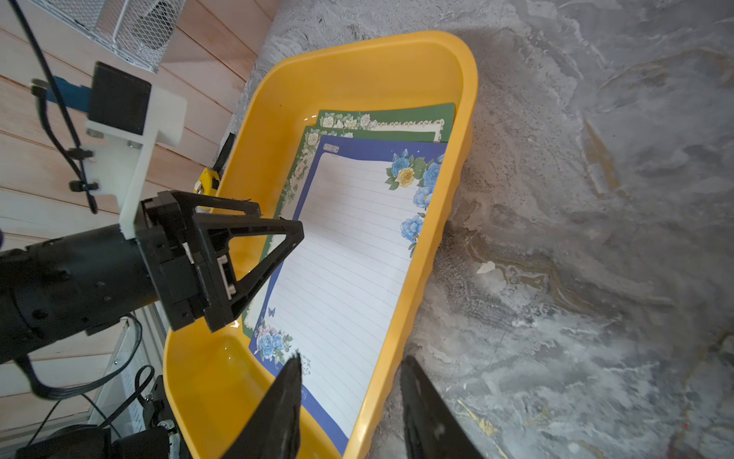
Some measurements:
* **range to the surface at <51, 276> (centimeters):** 13.0
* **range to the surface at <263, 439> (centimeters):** 6.0
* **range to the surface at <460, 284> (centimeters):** 19.5
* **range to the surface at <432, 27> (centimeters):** 26.2
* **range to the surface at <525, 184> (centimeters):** 18.5
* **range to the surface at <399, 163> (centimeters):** 24.1
